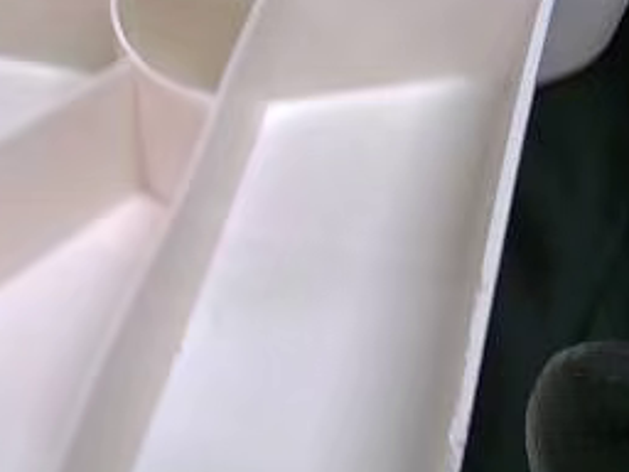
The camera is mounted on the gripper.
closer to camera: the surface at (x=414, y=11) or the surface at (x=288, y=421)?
It looks like the surface at (x=288, y=421) is nearer.
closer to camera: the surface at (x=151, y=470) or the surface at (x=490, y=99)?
It looks like the surface at (x=151, y=470) is nearer.
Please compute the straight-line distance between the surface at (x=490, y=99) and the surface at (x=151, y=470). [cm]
Roughly 11.2 centimeters.
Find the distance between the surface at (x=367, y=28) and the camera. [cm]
22.1 centimeters, roughly.
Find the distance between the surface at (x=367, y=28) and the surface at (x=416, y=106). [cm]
Close to 2.0 centimeters.
